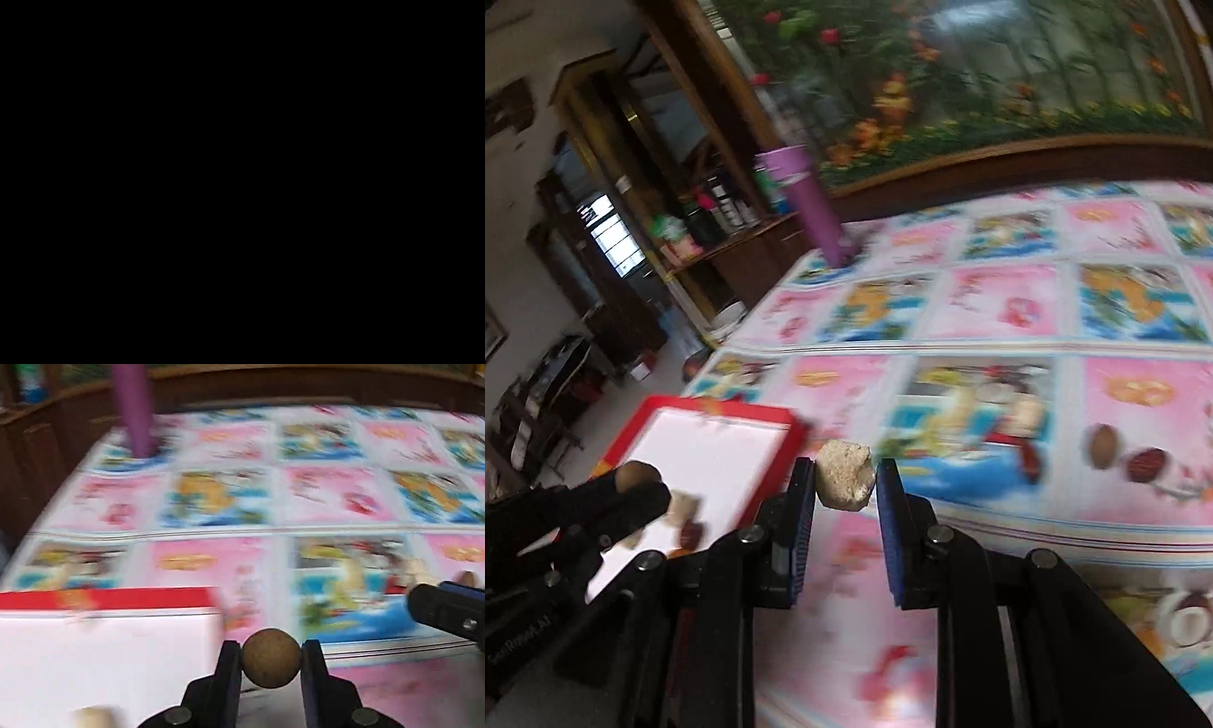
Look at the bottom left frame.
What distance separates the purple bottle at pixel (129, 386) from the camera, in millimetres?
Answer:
425
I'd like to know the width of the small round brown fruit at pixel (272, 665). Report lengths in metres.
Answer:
0.019
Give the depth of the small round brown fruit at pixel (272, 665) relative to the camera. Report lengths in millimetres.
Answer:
107
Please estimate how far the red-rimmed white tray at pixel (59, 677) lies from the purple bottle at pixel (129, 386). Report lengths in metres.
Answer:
0.405
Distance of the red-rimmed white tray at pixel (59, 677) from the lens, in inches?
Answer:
8.7
